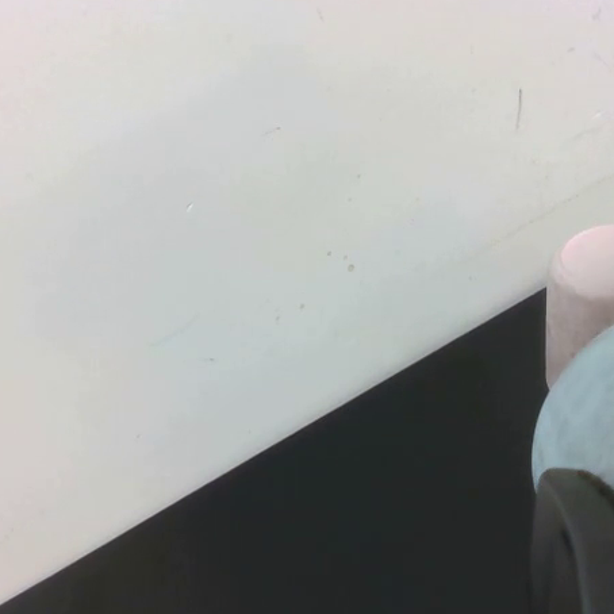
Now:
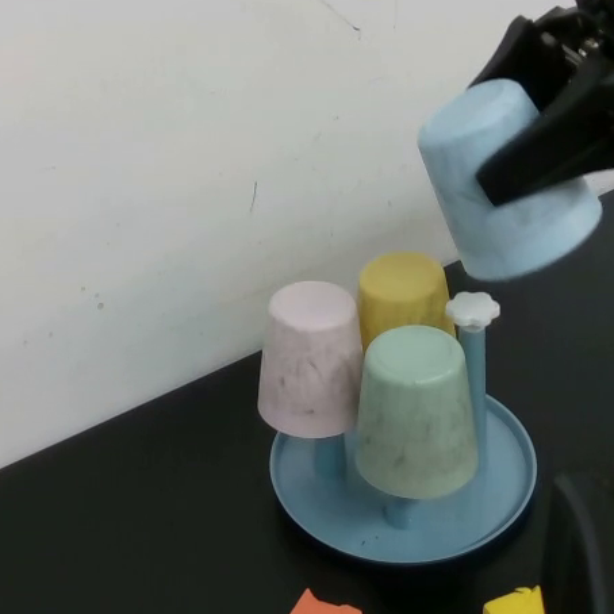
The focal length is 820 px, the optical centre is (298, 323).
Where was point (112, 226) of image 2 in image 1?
[353, 178]
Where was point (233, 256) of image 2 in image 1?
[500, 184]
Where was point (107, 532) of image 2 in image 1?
[384, 525]
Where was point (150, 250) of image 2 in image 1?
[400, 197]
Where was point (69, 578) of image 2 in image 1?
[348, 580]
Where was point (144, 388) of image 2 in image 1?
[411, 347]
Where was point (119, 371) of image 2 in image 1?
[381, 333]
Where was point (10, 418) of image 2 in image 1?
[274, 396]
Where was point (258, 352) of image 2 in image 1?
[542, 295]
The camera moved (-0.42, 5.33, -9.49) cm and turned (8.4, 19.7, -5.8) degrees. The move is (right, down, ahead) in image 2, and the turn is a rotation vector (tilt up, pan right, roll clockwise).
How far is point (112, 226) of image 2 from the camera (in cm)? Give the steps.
Same point in image 1: (353, 178)
Lens distortion: small
With the camera's turn undone = (353, 178) rotated by (-8.4, -19.7, 5.8) degrees = (75, 290)
Parallax in y = 290 - 226 = 64 px
Pixels from centre = 290 - 323 = -33 px
Depth = (focal length × move down - pixels from centre × move ahead) / parallax = (820 × 5.33 - (-33) × (-9.49)) / 64 = (4370.6 - 313.17) / 64 = 4057.43 / 64 = 63.4 cm
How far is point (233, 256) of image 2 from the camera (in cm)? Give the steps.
Same point in image 1: (500, 184)
Lens distortion: small
With the camera's turn undone = (500, 184) rotated by (-8.4, -19.7, 5.8) degrees = (220, 315)
Parallax in y = 315 - 256 = 59 px
Pixels from centre = 315 - 323 = -8 px
Depth = (focal length × move down - pixels from centre × move ahead) / parallax = (820 × 5.33 - (-8) × (-9.49)) / 59 = (4370.6 - 75.92) / 59 = 4294.68 / 59 = 72.8 cm
